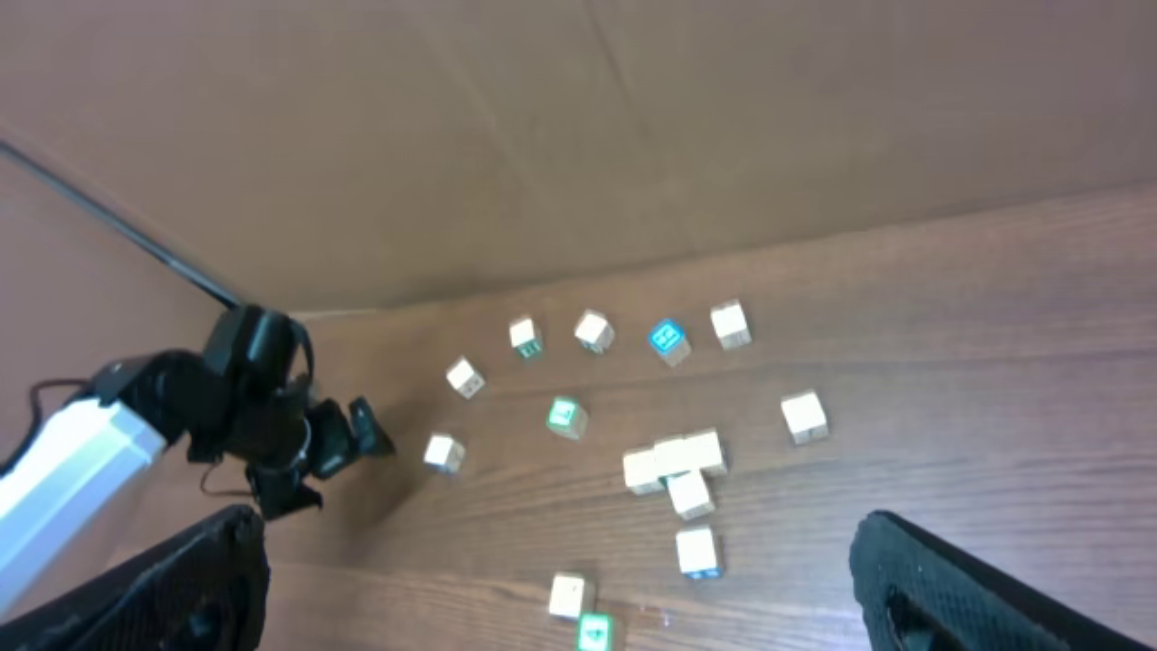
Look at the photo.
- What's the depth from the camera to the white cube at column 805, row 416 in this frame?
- roughly 50.6 cm
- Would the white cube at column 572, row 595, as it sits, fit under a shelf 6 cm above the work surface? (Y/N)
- Y
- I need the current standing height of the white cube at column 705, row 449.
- roughly 2.9 cm
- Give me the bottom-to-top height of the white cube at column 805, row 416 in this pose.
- roughly 2.9 cm
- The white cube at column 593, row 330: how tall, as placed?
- roughly 2.9 cm
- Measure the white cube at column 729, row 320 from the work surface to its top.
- roughly 2.9 cm
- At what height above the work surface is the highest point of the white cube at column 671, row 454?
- roughly 3.0 cm
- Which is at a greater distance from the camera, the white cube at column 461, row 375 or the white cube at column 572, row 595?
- the white cube at column 461, row 375
